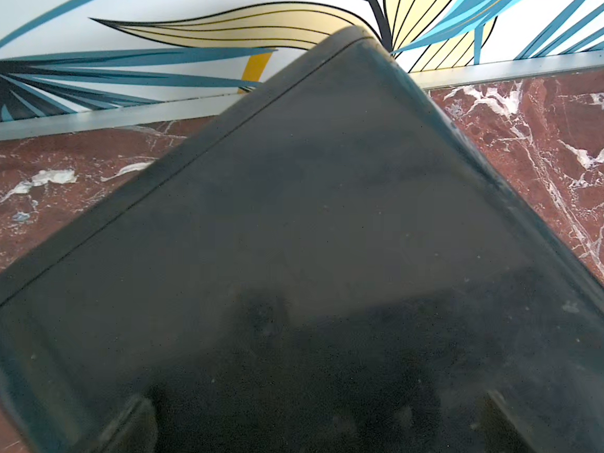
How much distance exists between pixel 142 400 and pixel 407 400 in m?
0.078

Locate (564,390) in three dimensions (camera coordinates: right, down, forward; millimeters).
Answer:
(89, 52, 118)

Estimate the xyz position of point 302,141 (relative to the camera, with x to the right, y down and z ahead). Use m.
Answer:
(0.000, -0.031, 0.134)

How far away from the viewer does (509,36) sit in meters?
0.369

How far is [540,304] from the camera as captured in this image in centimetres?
12.4

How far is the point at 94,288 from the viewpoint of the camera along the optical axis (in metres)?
0.114

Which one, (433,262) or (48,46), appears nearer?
(433,262)

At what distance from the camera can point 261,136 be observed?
13.4cm

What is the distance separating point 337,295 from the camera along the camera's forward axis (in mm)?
120

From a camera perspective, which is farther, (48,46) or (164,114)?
(164,114)

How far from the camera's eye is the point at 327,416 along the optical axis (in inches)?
4.37

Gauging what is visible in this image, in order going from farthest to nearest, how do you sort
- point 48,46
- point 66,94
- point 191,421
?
point 66,94
point 48,46
point 191,421

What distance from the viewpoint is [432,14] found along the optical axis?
12.39 inches

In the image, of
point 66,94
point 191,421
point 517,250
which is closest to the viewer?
point 191,421

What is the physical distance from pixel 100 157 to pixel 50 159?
39 millimetres

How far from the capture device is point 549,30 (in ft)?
1.227

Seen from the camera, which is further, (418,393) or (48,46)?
(48,46)

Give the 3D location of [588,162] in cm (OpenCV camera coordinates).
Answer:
(31.1, -6.6, 36.6)

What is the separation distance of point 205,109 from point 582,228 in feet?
1.287

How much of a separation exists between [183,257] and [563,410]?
0.135 metres

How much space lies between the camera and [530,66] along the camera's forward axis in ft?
1.335

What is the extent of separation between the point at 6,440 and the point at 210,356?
0.249m

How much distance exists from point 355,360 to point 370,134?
0.078m
